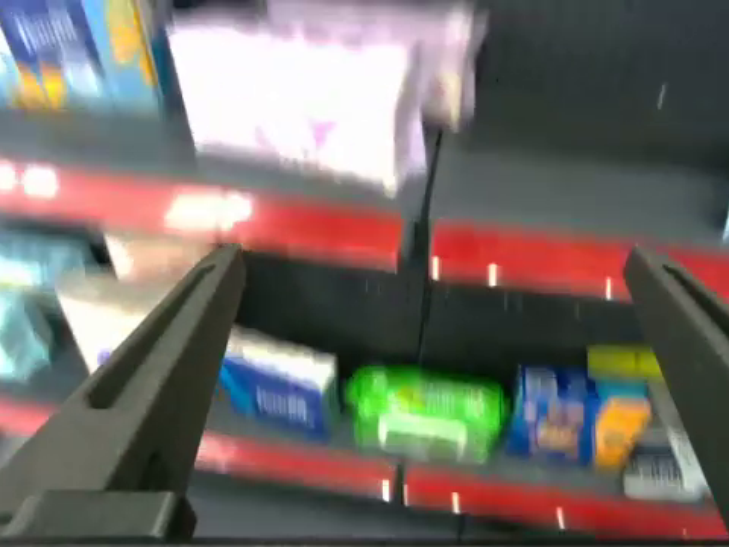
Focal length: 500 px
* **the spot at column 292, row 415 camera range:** 63.4 cm
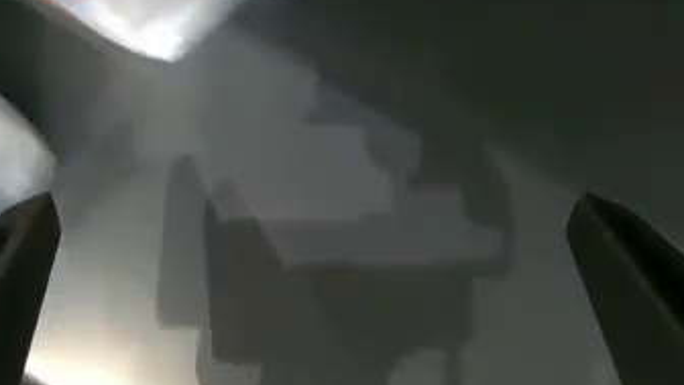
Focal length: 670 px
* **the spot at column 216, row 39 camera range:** 21.0 cm
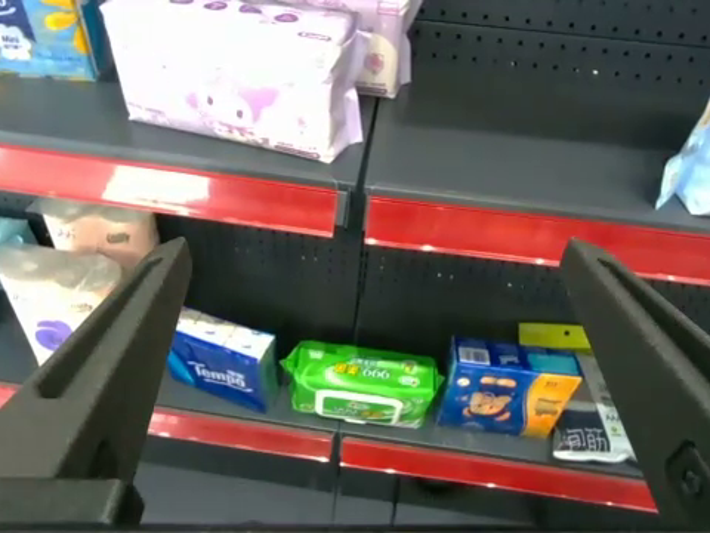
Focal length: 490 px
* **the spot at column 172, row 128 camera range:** 42.8 cm
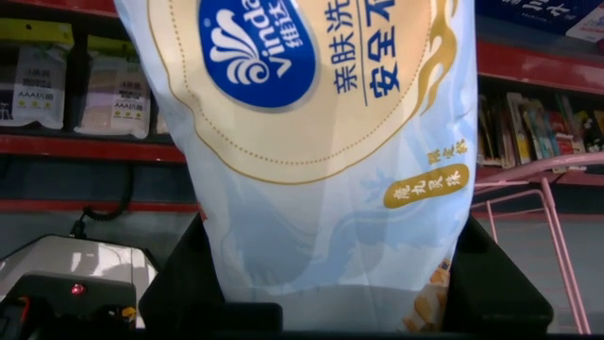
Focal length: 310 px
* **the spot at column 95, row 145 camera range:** 62.9 cm
